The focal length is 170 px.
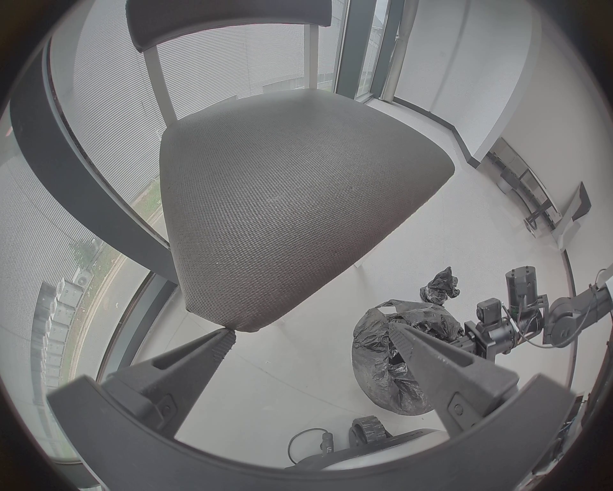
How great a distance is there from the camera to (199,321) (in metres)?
0.444

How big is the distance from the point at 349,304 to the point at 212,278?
0.492m

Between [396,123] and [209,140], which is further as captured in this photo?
[396,123]

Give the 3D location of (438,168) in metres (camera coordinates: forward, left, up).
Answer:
(0.170, -0.174, 0.102)

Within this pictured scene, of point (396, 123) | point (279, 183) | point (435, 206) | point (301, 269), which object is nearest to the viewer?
point (301, 269)

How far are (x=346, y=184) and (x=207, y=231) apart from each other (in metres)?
0.110

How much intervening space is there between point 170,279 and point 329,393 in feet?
1.777

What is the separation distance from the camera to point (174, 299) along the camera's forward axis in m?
0.461

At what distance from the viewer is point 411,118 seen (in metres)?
1.529

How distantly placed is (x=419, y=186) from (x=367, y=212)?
85 millimetres

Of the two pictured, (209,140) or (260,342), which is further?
(260,342)

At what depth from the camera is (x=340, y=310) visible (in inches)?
19.64

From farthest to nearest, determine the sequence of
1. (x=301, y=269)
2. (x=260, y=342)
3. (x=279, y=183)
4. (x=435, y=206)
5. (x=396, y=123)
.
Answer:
1. (x=435, y=206)
2. (x=260, y=342)
3. (x=396, y=123)
4. (x=279, y=183)
5. (x=301, y=269)

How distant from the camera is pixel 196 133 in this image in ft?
0.523

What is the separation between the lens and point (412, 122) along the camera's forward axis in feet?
4.669

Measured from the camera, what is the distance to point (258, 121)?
175 millimetres

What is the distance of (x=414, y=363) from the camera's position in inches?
2.45

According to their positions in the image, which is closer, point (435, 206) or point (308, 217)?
point (308, 217)

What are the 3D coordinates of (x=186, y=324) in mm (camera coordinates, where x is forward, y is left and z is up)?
(431, 389, -256)

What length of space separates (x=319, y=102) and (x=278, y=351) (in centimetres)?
59.4

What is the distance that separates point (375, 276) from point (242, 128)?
566 millimetres

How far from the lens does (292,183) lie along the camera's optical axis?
0.125 m

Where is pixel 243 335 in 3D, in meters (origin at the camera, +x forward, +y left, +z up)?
(0.443, 0.190, -0.271)
